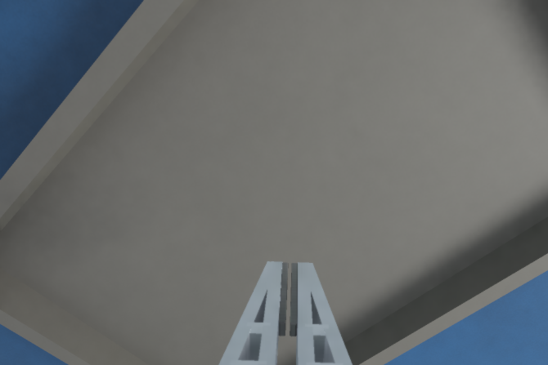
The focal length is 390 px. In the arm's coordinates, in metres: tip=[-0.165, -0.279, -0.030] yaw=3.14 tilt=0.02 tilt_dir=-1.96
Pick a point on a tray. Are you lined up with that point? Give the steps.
Tray: pixel (295, 166)
Where the gripper would land: (291, 197)
Offset right in the picture ≈ 0.001 m
Offset up in the picture ≈ 0.013 m
Picture right, in the arm's axes = (cos(yaw), sin(yaw)) = (cos(3.14), sin(3.14)) = (-1.000, 0.002)
Picture up, in the arm's axes = (-sin(yaw), cos(yaw)) = (-0.002, -1.000)
Move = offset right × picture right + offset up × picture up = 0.001 × (-1.000, 0.002) + 0.013 × (-0.002, -1.000) = (-0.001, -0.013) m
Target = tip + move = (-0.165, -0.279) + (-0.001, -0.013) = (-0.166, -0.292) m
Length of the move = √((-0.001)² + (-0.013)²) = 0.013 m
Lined up (within 0.02 m)? 0.013 < 0.02, so yes
